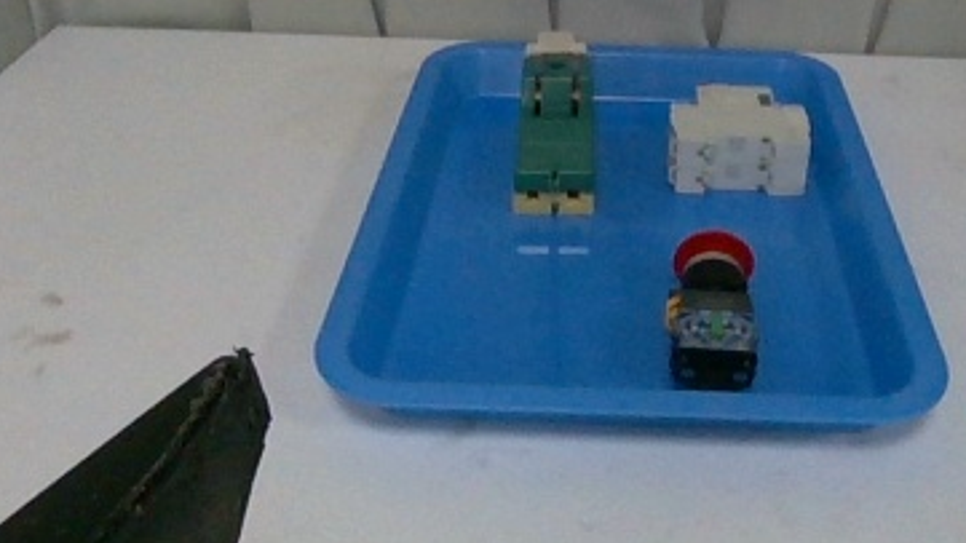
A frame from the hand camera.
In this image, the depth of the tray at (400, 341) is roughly 49 centimeters.
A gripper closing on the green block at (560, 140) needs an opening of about 4 centimeters.
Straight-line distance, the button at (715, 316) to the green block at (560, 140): 16 centimeters.
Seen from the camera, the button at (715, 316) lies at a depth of 46 centimeters.
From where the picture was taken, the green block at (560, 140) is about 59 centimeters away.
